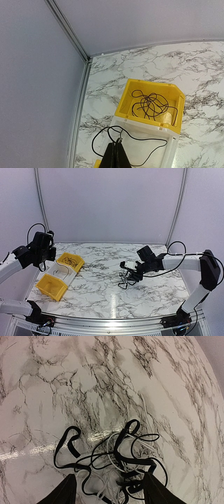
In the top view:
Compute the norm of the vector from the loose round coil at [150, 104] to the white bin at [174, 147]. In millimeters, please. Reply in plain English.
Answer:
As the crow flies, the loose round coil at [150, 104] to the white bin at [174, 147] is 154 millimeters.
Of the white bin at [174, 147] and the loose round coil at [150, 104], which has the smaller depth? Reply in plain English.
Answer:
Between the white bin at [174, 147] and the loose round coil at [150, 104], the one that comes first in depth is the white bin.
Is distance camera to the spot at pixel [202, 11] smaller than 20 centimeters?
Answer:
Nope
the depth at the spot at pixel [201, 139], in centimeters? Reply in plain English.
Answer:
The spot at pixel [201, 139] is at a depth of 25.3 centimeters.
